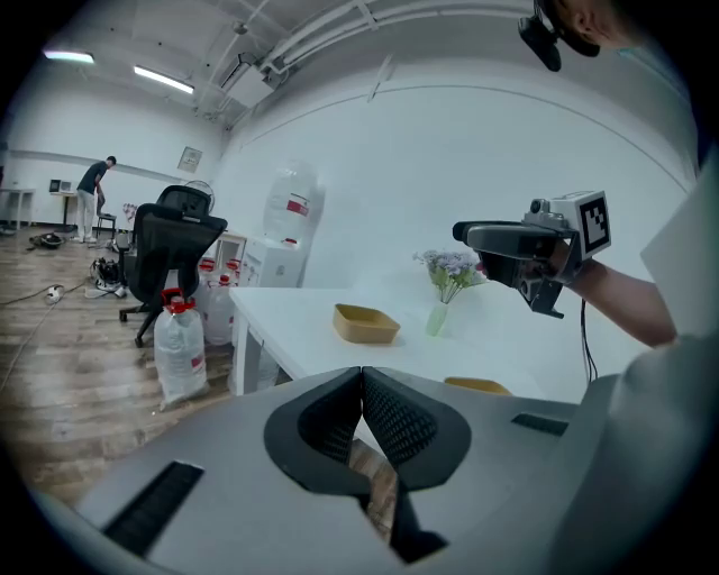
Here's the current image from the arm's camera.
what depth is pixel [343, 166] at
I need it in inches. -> 38.4 in.
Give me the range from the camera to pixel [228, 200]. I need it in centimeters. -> 213.8 cm.
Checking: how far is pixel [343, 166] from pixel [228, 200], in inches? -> 92.6 in.
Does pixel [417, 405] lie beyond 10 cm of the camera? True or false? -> False.
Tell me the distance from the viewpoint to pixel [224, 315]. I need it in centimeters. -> 103.8 cm.
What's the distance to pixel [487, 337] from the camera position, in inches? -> 23.0 in.
